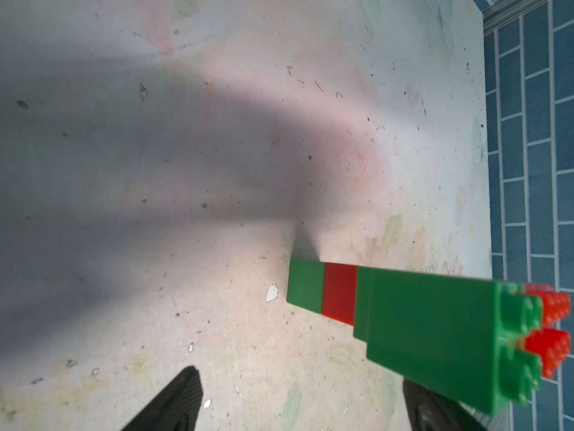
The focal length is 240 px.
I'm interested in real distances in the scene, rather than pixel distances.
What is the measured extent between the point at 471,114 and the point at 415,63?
21.0 centimetres

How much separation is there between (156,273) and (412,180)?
0.287m

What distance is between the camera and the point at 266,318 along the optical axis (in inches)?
6.65

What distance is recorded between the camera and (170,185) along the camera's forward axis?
141 mm

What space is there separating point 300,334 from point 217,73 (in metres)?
0.181

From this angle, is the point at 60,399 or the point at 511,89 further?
the point at 511,89

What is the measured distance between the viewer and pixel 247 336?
0.526 ft

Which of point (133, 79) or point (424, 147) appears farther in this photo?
point (424, 147)

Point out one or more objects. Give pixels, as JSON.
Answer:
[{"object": "toy blocks", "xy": [429, 328]}]

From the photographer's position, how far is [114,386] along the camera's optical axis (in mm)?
120

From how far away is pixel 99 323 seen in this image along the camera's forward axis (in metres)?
0.119

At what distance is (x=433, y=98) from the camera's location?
0.340 m

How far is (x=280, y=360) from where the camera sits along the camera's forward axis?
0.173 meters

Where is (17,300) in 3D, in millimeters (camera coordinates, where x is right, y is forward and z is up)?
(-112, 105, -33)

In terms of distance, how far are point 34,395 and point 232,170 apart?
13.5 cm

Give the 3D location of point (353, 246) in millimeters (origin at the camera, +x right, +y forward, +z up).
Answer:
(63, 225, -28)

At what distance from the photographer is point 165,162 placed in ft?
0.459

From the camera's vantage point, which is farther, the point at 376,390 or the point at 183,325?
the point at 376,390
